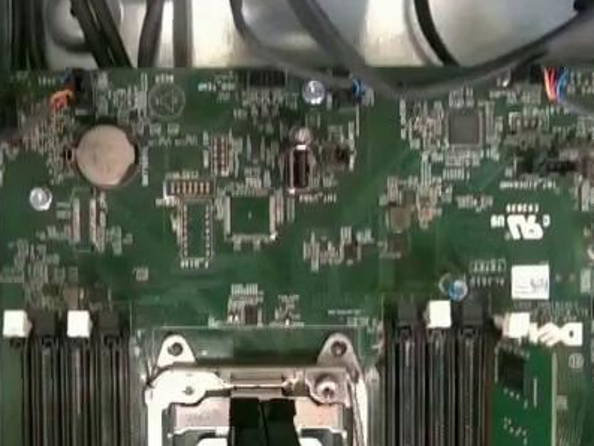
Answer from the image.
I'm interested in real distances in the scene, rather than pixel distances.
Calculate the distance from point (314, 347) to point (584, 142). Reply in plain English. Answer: distance from point (314, 347) to point (584, 142) is roughly 117 mm
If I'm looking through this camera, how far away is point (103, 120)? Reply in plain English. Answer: The camera sees point (103, 120) at a depth of 197 mm.
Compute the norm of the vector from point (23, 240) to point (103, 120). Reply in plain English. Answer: The Euclidean distance from point (23, 240) to point (103, 120) measures 50 mm.
